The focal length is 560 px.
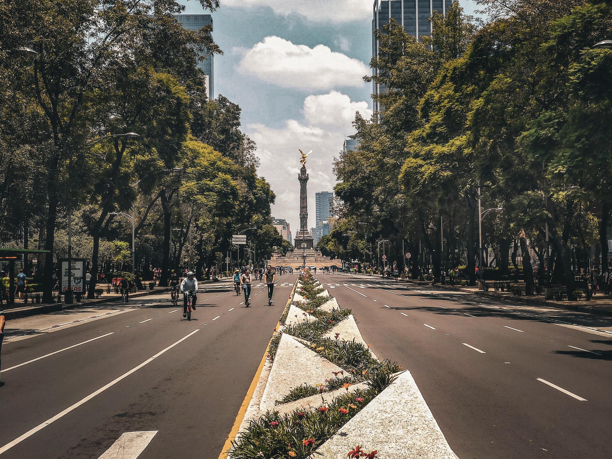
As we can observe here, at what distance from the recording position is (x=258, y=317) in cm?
2391

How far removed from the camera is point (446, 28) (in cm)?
4412

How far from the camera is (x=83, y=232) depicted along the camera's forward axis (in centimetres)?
6819

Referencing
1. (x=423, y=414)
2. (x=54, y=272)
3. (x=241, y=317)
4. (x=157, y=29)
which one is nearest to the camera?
(x=423, y=414)

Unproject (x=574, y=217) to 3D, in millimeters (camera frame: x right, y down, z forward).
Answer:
(23705, -1094, 49219)

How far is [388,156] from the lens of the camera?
178 feet

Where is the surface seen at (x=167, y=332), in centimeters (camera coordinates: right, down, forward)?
(-474, 352, 1905)

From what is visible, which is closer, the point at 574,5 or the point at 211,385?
the point at 211,385

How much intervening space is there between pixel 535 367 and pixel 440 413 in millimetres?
4827

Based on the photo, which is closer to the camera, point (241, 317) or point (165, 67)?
point (241, 317)

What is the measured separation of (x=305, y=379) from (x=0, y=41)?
72.9 ft

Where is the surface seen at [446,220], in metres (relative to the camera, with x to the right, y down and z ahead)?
(14.85, -0.90, 58.94)

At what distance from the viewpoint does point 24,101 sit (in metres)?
32.9

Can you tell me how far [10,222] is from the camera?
34906 millimetres

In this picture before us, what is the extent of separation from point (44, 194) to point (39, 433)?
27.8m

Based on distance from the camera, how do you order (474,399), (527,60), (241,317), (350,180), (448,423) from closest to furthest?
(448,423) < (474,399) < (241,317) < (527,60) < (350,180)

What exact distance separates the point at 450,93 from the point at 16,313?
29098 millimetres

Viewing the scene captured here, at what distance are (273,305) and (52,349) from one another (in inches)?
644

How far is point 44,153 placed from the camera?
96.9ft

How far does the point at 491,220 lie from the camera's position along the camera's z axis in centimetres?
5966

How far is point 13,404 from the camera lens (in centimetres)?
930

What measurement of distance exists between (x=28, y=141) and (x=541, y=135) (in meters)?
27.7

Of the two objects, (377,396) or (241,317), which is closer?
(377,396)
